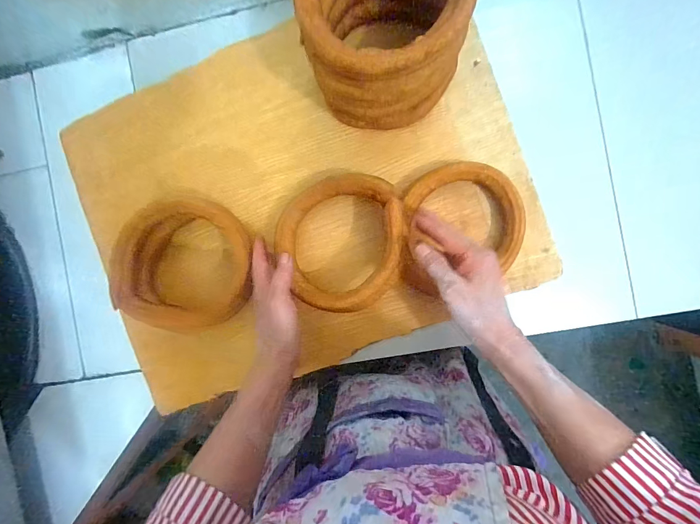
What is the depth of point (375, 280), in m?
0.419
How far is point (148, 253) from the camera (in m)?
0.428
